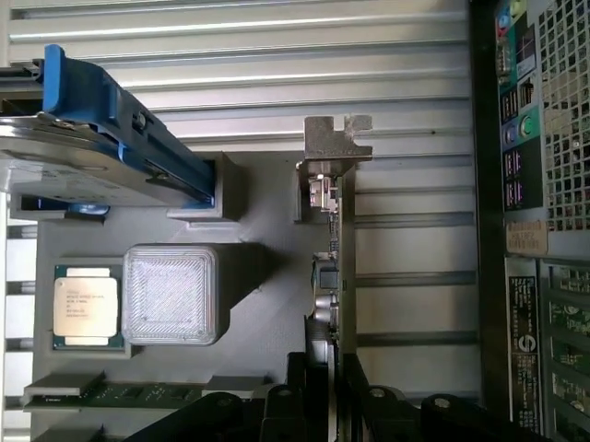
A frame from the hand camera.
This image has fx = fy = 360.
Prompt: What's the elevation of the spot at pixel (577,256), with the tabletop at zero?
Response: ~7.2 cm

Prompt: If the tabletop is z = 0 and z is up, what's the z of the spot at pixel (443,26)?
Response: ~0.0 cm

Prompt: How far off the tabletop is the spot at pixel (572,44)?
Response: ~7.7 cm

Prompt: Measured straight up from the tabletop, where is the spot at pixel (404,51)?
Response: ~0.0 cm

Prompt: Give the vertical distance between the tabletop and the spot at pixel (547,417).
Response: ~2.1 cm

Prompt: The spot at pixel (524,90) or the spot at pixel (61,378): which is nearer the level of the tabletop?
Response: the spot at pixel (61,378)

